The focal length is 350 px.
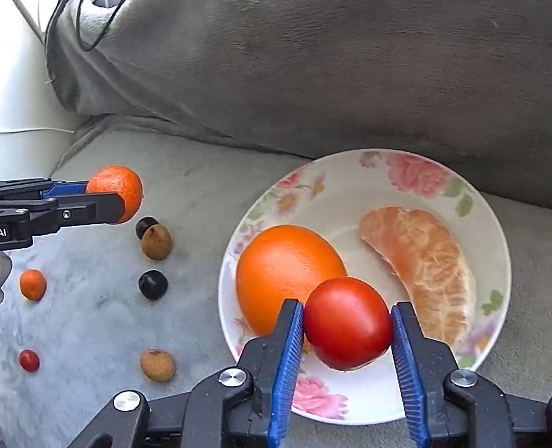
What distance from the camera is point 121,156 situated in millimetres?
424

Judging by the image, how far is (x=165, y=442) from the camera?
0.069 meters

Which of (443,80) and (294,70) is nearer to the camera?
(443,80)

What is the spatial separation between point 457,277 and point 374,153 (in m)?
0.110

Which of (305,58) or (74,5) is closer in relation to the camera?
(305,58)

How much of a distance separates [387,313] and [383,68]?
140 millimetres

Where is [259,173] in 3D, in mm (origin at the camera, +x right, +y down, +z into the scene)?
(-15, -44, 311)

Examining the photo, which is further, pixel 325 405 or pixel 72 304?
pixel 72 304

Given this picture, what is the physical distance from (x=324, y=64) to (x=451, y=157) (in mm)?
106

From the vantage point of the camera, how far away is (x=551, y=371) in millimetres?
145

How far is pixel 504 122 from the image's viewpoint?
0.162m

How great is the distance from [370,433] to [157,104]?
1.174 feet

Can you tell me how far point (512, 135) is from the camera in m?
0.167

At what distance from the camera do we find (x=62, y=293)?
0.342 m

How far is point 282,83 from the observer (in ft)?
0.733

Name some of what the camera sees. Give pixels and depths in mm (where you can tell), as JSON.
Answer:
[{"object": "red tomato", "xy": [347, 322], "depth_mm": 106}, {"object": "small orange fruit", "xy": [32, 284]}, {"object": "plate", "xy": [484, 226], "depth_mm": 182}]

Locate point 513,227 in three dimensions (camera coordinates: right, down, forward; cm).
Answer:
(15.9, 0.3, 20.0)

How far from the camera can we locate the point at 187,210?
0.323 meters
